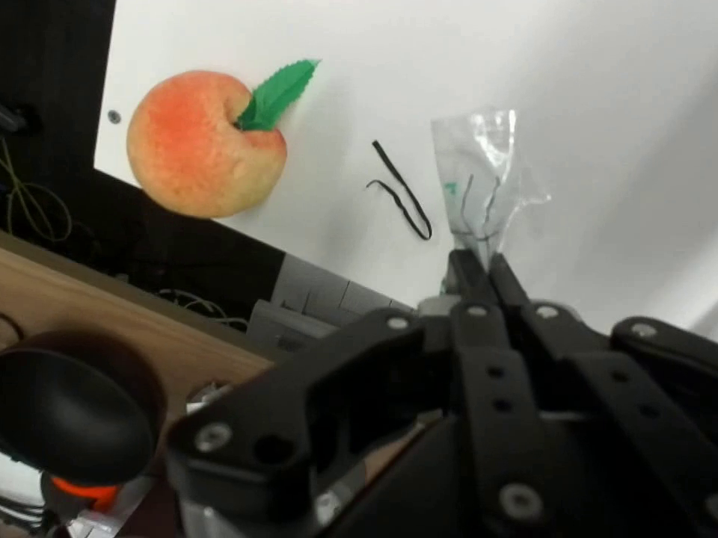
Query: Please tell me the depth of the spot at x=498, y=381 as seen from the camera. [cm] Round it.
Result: ~9 centimeters
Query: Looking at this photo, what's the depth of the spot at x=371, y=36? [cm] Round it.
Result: ~25 centimeters
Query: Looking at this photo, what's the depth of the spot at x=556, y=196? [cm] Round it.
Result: ~28 centimeters
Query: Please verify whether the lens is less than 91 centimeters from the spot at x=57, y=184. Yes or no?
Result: no
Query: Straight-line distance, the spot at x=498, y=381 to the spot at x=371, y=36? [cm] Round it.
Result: ~20 centimeters
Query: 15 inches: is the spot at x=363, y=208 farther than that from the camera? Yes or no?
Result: no
